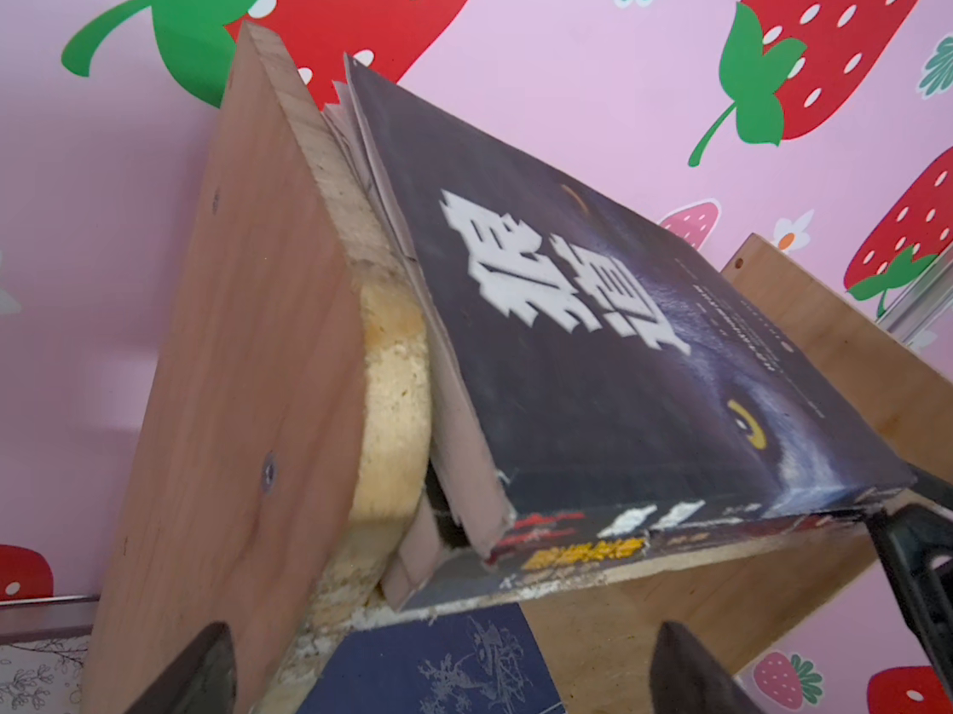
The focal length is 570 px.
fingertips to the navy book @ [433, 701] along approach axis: 10.9 cm
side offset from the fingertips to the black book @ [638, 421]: Right: 4.3 cm
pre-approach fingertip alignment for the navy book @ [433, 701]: Left: 0.8 cm and down: 19.6 cm
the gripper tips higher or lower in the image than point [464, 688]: Higher
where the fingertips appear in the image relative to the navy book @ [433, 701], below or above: Above
